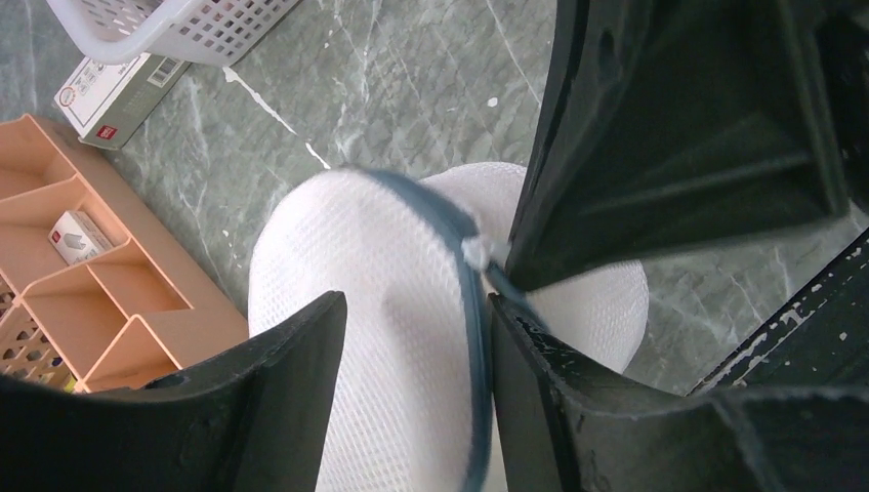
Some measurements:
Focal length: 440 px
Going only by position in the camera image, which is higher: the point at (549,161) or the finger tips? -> the point at (549,161)
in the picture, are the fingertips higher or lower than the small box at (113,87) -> lower
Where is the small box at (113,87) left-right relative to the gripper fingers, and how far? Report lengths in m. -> left by 0.261 m
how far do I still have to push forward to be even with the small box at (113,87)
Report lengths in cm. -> 24.8 cm
